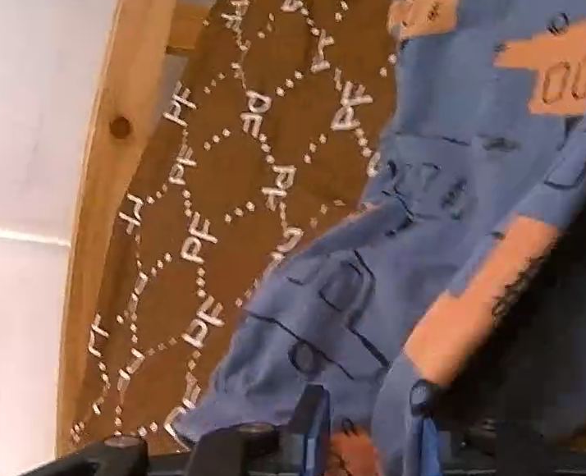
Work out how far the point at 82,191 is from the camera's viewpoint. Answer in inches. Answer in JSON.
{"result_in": 22.3}

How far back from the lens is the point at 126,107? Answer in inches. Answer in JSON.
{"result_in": 21.9}

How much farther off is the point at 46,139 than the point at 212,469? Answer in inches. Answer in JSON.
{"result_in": 19.9}

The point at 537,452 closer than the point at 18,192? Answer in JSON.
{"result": true}

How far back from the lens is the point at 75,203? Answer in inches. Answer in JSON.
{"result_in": 23.7}

